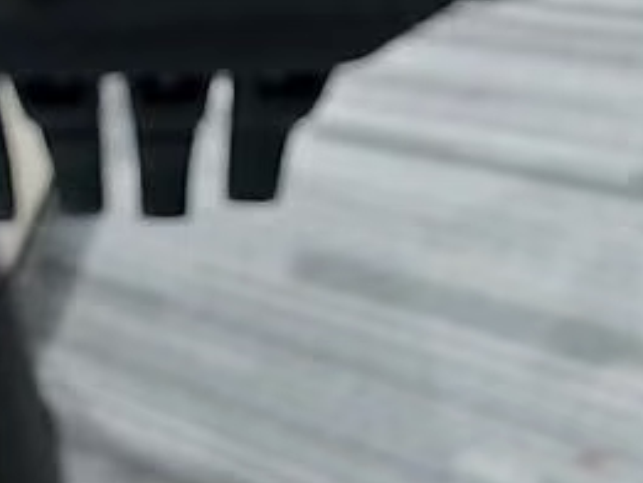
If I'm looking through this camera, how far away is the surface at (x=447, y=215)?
704 millimeters

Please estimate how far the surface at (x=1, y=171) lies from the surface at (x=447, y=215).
598 millimeters

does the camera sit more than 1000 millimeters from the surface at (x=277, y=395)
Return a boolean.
False

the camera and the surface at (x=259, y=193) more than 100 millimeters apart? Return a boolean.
True

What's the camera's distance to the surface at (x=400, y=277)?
694 millimeters

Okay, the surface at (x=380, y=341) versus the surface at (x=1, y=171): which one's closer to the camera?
The surface at (x=1, y=171)

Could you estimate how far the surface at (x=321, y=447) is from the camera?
656 millimeters

